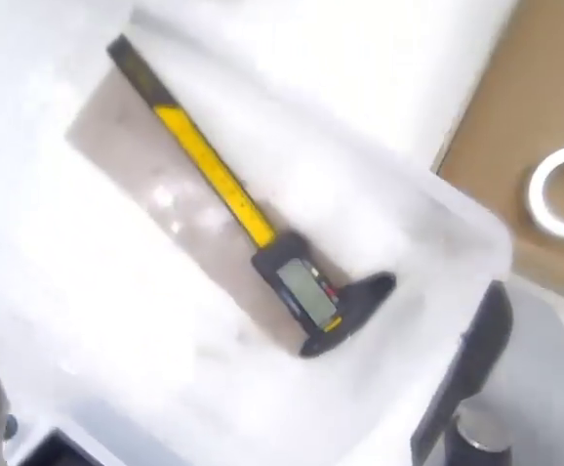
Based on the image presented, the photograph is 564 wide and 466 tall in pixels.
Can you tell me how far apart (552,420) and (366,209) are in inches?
8.63

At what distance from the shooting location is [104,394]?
0.31 m

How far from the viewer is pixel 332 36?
30.3 cm

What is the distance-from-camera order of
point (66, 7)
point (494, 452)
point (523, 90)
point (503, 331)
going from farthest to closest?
point (66, 7) → point (523, 90) → point (503, 331) → point (494, 452)

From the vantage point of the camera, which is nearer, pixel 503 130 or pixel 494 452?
pixel 494 452

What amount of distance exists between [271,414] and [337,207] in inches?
5.48

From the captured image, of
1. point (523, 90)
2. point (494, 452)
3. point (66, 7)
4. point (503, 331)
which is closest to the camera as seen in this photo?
point (494, 452)

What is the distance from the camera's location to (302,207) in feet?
0.98

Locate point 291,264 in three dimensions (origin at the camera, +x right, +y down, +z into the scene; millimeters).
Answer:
(5, 19, 281)

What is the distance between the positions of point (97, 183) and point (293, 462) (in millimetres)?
227

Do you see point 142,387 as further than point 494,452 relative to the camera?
Yes

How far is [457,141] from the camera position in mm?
294

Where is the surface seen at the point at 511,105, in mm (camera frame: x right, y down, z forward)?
(131, -72, 292)

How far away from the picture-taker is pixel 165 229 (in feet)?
1.00

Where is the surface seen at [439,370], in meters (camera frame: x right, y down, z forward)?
(0.097, 0.085, 0.291)

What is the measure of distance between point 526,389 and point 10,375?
34.1 cm

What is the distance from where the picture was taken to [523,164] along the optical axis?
0.29 m

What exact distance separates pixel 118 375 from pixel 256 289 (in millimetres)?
114

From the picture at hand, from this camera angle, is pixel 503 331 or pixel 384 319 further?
pixel 384 319

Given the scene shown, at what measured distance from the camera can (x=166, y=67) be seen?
0.31 meters

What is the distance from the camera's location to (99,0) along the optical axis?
315 millimetres

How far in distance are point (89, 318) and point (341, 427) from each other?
7.27 inches

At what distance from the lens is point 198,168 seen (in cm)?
29.6
